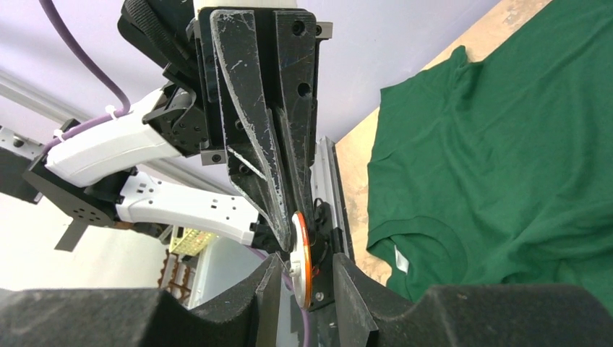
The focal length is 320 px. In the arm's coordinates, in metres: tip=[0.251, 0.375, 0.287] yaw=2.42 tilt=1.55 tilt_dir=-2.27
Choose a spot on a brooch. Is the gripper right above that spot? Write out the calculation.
Brooch: at (301, 246)
Where the gripper would land: (307, 254)
Gap right in the picture: about 0.010 m
Gap up in the picture: about -0.006 m (measured in the arm's xy plane; from this camera angle, the point appears above the landing spot)
Picture right, in the arm's axes = (cos(yaw), sin(yaw)) = (cos(2.42), sin(2.42)) = (-0.751, 0.661)
Picture up, in the arm's axes = (-sin(yaw), cos(yaw)) = (-0.661, -0.751)
Move = gap right * picture right + gap up * picture up = 0.010 * (-0.751, 0.661) + (-0.006) * (-0.661, -0.751) = (-0.004, 0.011) m
Goal = tip + move = (0.251, 0.375) + (-0.004, 0.011) = (0.247, 0.386) m
Length of the move = sqrt((-0.004)^2 + 0.011^2) = 0.012 m
Lined up (within 0.02 m)? 0.012 < 0.02, so yes
